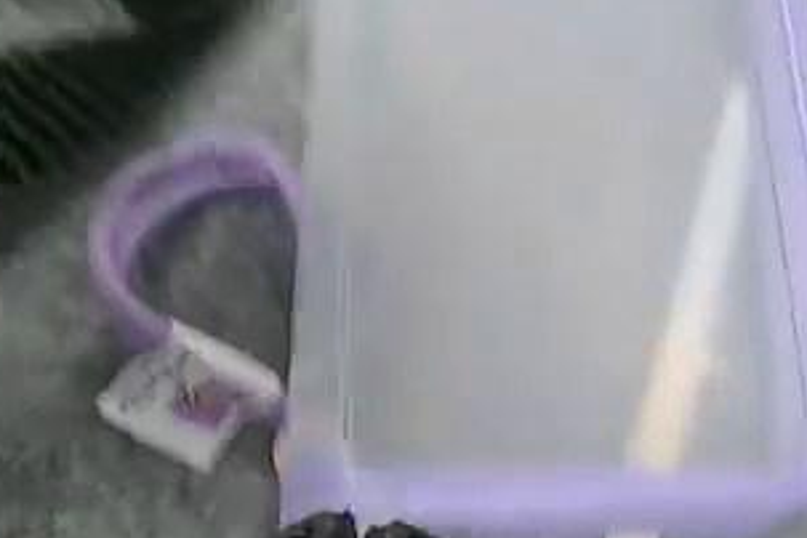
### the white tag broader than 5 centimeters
Nope

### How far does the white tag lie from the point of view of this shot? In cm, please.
27.5

